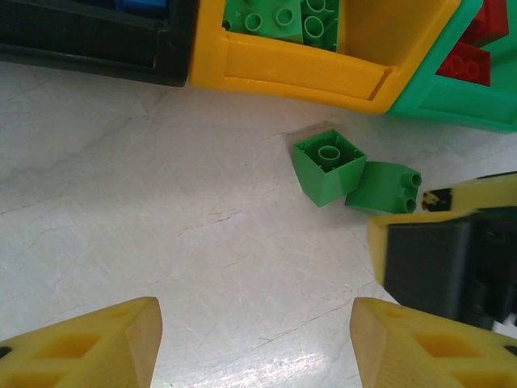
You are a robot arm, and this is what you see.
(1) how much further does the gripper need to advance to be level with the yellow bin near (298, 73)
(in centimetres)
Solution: 10.6 centimetres
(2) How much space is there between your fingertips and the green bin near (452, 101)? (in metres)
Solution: 0.188 metres
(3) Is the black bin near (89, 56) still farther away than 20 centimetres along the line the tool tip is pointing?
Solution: no
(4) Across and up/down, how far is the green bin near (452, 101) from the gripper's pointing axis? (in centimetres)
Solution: 12.5 centimetres right, 3.9 centimetres up
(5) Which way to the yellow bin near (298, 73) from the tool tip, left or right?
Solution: right
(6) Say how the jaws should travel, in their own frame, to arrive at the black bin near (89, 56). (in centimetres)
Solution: 7.2 centimetres left, 6.6 centimetres up, 8.1 centimetres forward
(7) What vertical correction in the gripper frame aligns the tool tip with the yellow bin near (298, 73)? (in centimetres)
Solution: 5.7 centimetres up
